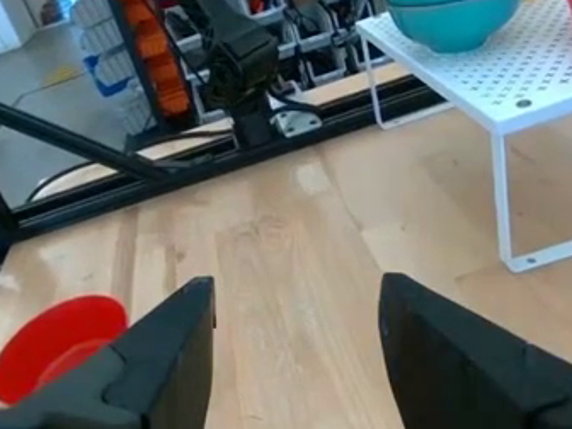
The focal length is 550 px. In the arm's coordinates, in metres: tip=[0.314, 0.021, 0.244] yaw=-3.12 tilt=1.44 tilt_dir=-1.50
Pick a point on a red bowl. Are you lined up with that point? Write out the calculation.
Red bowl: pixel (60, 337)
Where the gripper would land if lowered vertically: below the image
Gap right in the image: about -0.254 m
Gap up in the image: about 0.293 m
Image right, in the arm's axes = (cos(yaw), sin(yaw)) = (cos(-3.12), sin(-3.12)) = (-1.000, -0.022)
Image up, in the arm's axes = (-sin(yaw), cos(yaw)) = (0.022, -1.000)
Move = gap right * image right + gap up * image up = -0.254 * (-1.000, -0.022) + 0.293 * (0.022, -1.000) = (0.260, -0.287) m
Goal = tip + move = (0.314, 0.021) + (0.260, -0.287) = (0.574, -0.266) m
Distance to move = sqrt(0.260^2 + (-0.287)^2) = 0.387 m
Lined up (within 0.02 m)? 0.387 >= 0.02, so no
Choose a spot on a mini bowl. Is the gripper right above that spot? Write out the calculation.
Mini bowl: pixel (450, 28)
Where the gripper would land if lowered vertically: below the image
Gap right in the image: about 0.143 m
Gap up in the image: about 0.367 m
Image right, in the arm's axes = (cos(yaw), sin(yaw)) = (cos(-3.12), sin(-3.12)) = (-1.000, -0.022)
Image up, in the arm's axes = (-sin(yaw), cos(yaw)) = (0.022, -1.000)
Move = gap right * image right + gap up * image up = 0.143 * (-1.000, -0.022) + 0.367 * (0.022, -1.000) = (-0.135, -0.370) m
Goal = tip + move = (0.314, 0.021) + (-0.135, -0.370) = (0.179, -0.349) m
Distance to move = sqrt((-0.135)^2 + (-0.370)^2) = 0.394 m
Lined up (within 0.02 m)? 0.394 >= 0.02, so no
